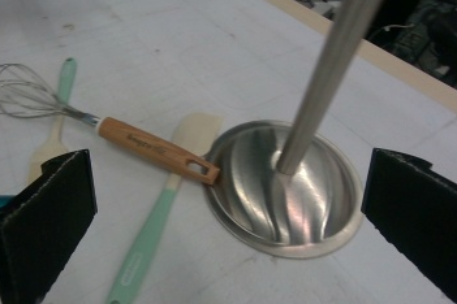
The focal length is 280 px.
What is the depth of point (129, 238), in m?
0.224
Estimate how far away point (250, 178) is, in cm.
25.8
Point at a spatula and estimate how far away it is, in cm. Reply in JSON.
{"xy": [194, 135], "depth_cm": 29.4}
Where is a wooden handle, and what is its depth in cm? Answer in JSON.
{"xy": [173, 157], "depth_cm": 25.0}
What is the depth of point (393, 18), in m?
1.424
